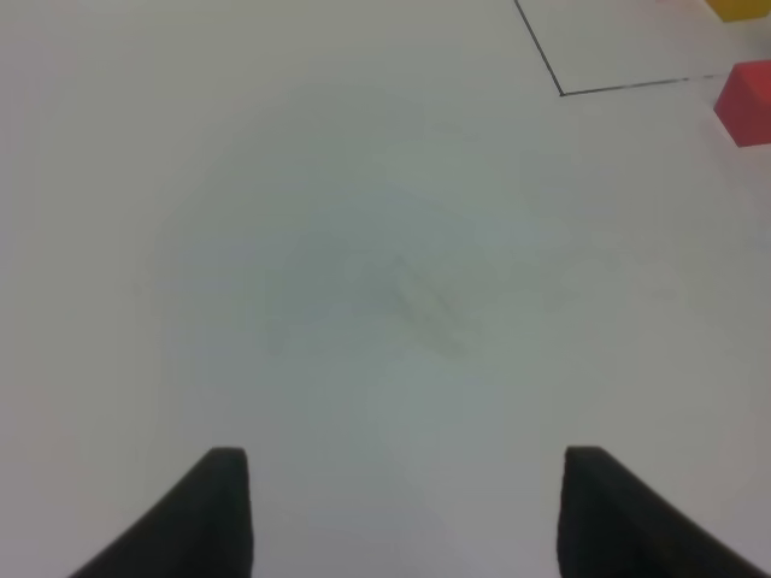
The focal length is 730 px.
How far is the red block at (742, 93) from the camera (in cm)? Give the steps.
Physical span ≈ 5.5 cm
Opposite edges: (742, 63), (742, 146)
Apparent span = 146 - 63 = 83 px
Depth = focal length · physical span / apparent span = 730 · 5.5 / 83 = 48.4 cm
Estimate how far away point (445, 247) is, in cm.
43.9
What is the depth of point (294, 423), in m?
0.365
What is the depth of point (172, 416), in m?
0.366
